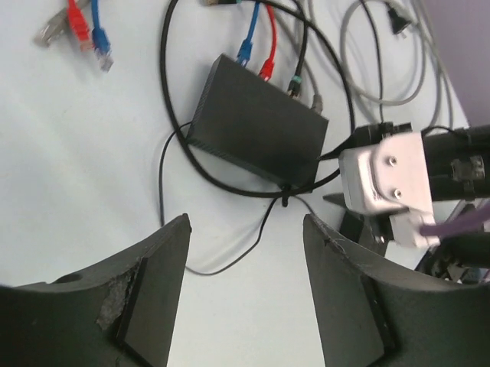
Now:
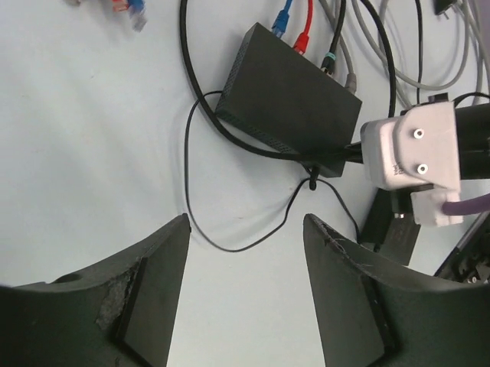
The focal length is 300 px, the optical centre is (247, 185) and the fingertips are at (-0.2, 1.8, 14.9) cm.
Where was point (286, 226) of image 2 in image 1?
[260, 244]
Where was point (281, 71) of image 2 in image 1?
[248, 98]
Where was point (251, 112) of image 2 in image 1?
[221, 138]
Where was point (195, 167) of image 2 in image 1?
[170, 195]
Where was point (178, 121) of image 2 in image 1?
[153, 152]
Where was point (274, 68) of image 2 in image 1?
[241, 95]
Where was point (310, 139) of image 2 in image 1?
[280, 159]
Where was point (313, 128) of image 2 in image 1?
[282, 148]
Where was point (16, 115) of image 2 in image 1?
out of view
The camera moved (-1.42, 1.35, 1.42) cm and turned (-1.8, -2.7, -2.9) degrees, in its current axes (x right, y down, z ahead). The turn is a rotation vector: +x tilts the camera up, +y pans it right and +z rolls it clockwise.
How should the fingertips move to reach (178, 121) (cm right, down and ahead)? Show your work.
Same point in image 1: (153, 152)
Lens distortion: small, but the parallax is too slight for a reliable depth
Estimated depth ~ 28.5 cm
Right of the camera = (x - centre x) * depth / focal length = (178 - 247) * 28.5 / 300 = -6.6 cm
Down from the camera = (y - centre y) * depth / focal length = (121 - 185) * 28.5 / 300 = -6.1 cm
Offset = (right, down, depth) - fingertips = (-6.6, -6.1, 28.5) - (-0.2, 1.8, 14.9) = (-6.4, -7.9, 13.6) cm
Between the fingers? no
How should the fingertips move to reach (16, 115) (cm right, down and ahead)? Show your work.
Same point in image 1: out of view, so can't triangulate
Estimated depth ~ 22.6 cm
Right of the camera ~ -17.6 cm
Down from the camera ~ -5.4 cm
Offset = (right, down, depth) - fingertips = (-17.6, -5.4, 22.6) - (-0.2, 1.8, 14.9) = (-17.4, -7.2, 7.7) cm
Between the fingers? no
